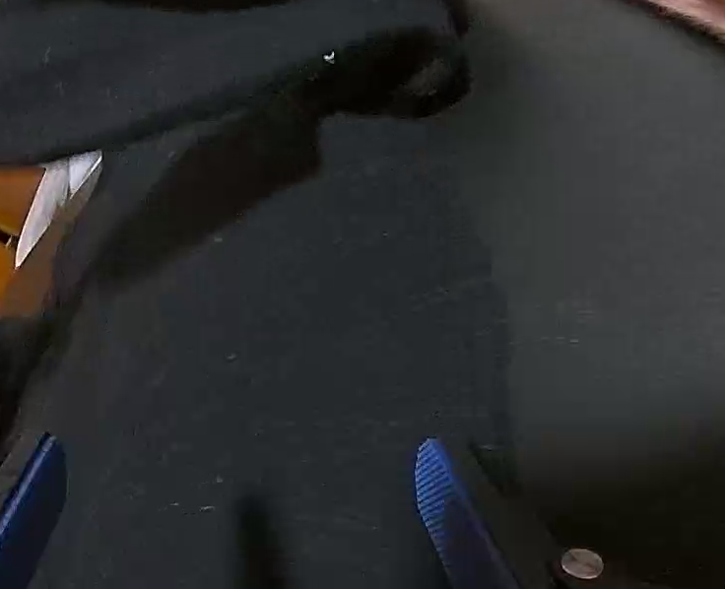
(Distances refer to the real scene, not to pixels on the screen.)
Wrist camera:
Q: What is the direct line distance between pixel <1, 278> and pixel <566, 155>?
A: 146.9cm.
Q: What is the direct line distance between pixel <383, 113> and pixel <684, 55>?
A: 12.9cm.
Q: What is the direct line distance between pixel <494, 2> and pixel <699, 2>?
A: 10.1cm.
